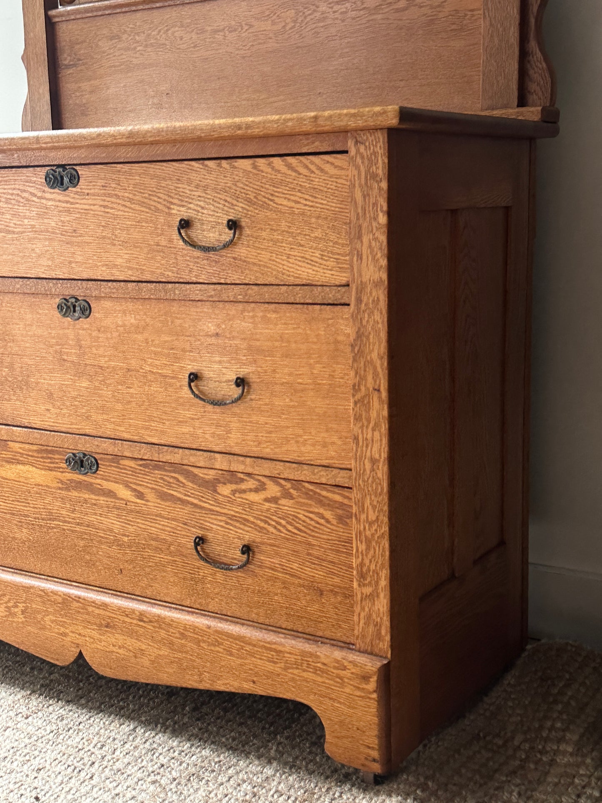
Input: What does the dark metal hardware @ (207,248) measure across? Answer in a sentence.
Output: My estimate is 9 centimetres.
